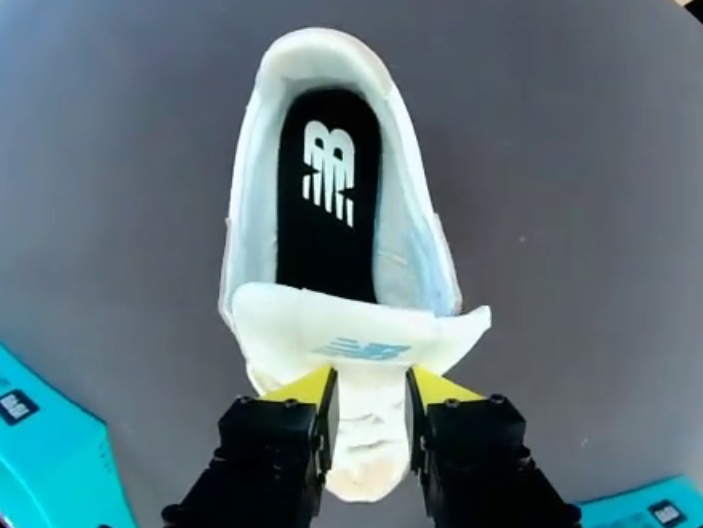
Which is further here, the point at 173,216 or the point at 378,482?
the point at 173,216

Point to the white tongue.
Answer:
[364, 354]

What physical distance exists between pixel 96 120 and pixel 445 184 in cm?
31.5

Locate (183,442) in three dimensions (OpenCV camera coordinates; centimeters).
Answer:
(-16.2, 17.2, 26.2)

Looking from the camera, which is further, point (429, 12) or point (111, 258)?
point (111, 258)

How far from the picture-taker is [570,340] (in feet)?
0.756

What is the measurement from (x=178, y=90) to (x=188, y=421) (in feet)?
0.930

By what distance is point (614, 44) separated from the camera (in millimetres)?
194

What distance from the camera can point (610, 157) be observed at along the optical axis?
210 millimetres

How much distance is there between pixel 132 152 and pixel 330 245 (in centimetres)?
19.6

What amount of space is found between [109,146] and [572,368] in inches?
17.54

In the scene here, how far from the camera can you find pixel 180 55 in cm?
21.9

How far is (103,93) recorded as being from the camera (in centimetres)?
22.6

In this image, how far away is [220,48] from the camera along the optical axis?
0.712ft

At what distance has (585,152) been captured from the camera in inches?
8.33

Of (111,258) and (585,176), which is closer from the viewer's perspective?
(585,176)

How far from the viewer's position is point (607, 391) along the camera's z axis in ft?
0.769

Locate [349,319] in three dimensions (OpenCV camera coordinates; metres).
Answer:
(-0.001, 0.019, 0.115)
